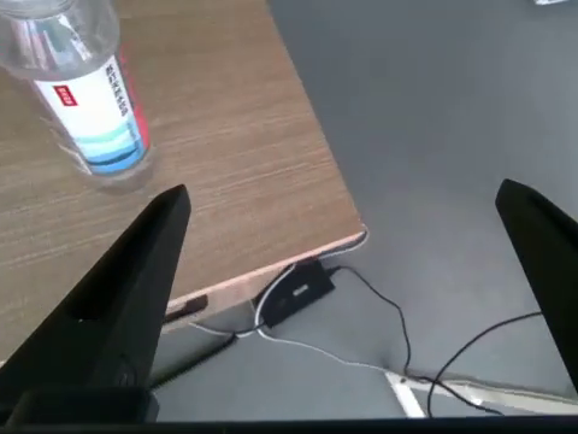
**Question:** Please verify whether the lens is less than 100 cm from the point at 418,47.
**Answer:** no

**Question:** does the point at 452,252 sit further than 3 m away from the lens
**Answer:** no

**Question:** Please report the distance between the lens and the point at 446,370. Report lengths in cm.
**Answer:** Looks like 106.8 cm.

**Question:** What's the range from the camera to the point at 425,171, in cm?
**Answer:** About 120.8 cm.

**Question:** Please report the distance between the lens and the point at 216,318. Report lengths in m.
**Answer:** That's 0.995 m.

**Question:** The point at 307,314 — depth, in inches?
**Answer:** It's roughly 40.8 in from the lens.

